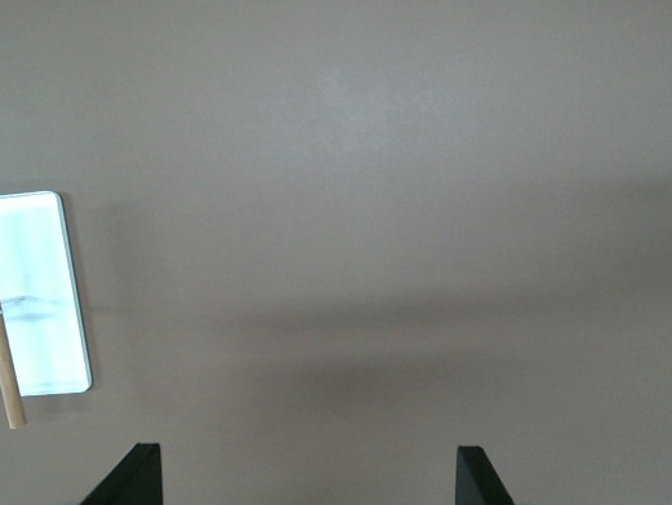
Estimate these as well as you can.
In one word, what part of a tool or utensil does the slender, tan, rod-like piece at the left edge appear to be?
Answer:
Handle
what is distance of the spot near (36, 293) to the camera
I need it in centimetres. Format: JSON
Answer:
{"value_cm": 58.6}
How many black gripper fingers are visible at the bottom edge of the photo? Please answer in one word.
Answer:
Two
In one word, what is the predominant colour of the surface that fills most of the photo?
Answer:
Grey
